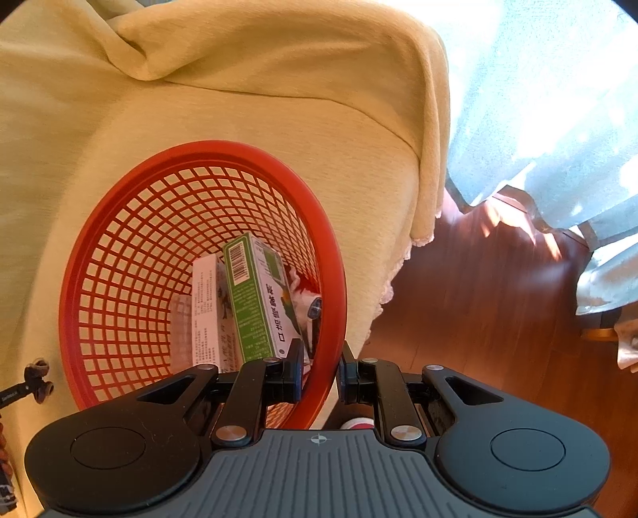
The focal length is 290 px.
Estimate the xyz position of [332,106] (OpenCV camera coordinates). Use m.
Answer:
(0.024, -0.243, 0.386)

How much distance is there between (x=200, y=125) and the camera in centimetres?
39.3

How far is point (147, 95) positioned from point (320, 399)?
596 millimetres

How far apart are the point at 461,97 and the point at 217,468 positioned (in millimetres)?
631

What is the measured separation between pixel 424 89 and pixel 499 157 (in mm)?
267

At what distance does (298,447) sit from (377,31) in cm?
36.7

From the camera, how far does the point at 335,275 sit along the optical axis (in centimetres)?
11.3

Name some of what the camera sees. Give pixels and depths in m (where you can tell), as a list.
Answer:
- curtain [550, 99]
- basket [199, 149]: 0.144 m
- floor [498, 299]: 0.685 m

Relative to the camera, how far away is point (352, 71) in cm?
32.7

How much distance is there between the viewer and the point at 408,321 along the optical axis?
0.69 m

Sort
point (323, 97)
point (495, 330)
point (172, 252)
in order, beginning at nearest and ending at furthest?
point (172, 252), point (323, 97), point (495, 330)

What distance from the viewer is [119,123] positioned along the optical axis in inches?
16.26

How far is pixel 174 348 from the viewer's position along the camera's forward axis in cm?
22.0

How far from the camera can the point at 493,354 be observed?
65.9cm

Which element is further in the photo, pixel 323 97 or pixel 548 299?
pixel 548 299

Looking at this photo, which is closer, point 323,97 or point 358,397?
point 358,397

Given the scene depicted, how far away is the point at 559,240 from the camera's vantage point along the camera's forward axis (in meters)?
0.70

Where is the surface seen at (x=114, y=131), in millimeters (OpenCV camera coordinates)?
(-368, -261, 409)
